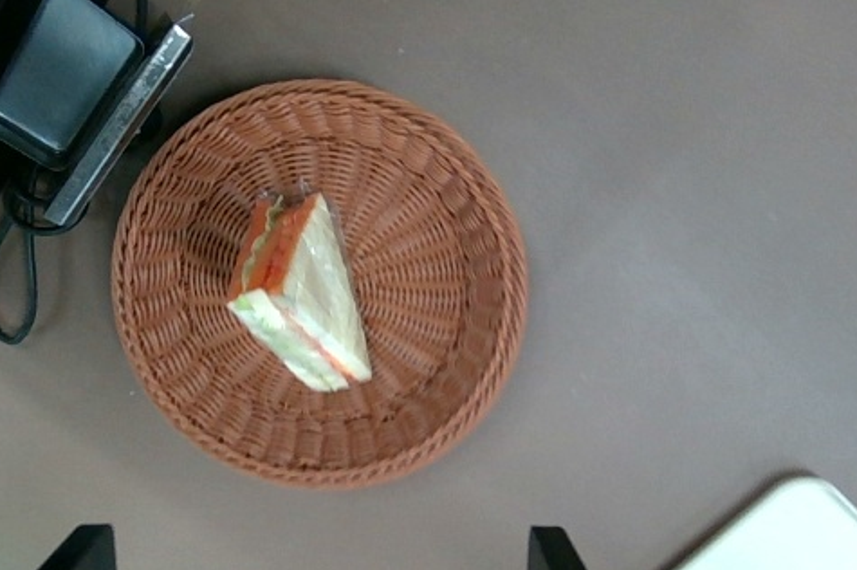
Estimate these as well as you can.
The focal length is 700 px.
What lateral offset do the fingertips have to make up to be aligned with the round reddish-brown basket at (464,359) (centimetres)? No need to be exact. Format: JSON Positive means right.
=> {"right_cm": 8}
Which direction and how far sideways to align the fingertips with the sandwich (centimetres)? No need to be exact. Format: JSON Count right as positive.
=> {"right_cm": -4}
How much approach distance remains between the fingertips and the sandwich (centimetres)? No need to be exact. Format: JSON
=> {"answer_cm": 27}
